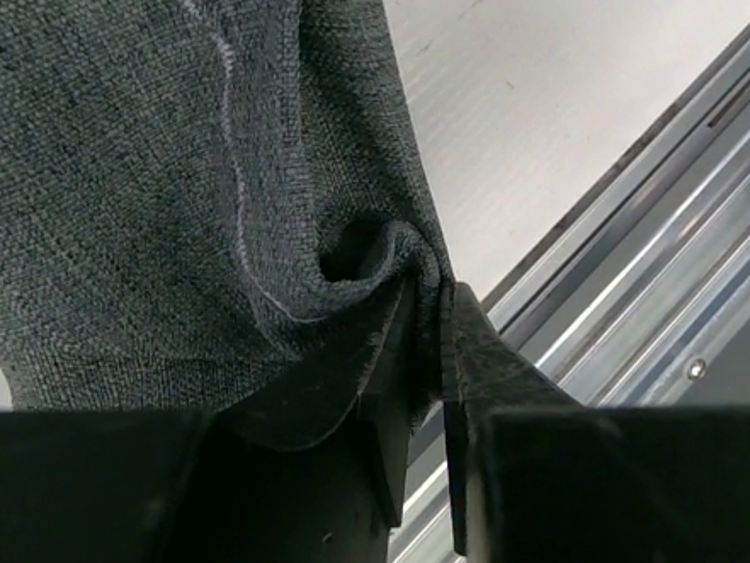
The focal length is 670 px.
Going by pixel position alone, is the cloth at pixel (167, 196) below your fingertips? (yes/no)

no

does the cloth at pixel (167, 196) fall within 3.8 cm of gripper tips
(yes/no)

no

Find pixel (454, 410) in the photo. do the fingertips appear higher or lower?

higher

